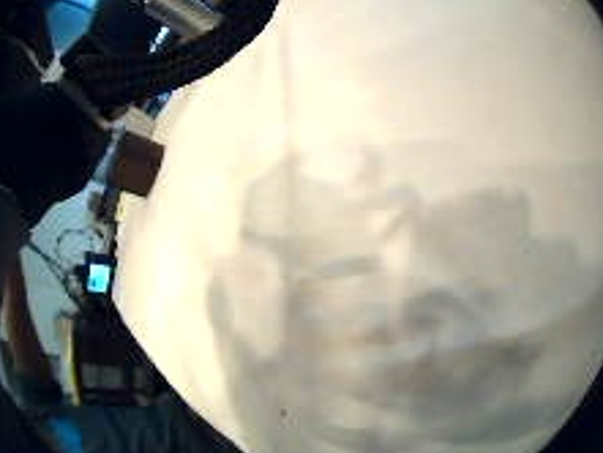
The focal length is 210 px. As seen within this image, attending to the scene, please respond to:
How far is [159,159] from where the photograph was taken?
314 mm

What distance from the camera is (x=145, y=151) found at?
11.53 inches

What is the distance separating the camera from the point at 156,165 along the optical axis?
31.1 cm

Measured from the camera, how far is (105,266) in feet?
1.539

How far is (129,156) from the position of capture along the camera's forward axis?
0.270m

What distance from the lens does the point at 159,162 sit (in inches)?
12.45
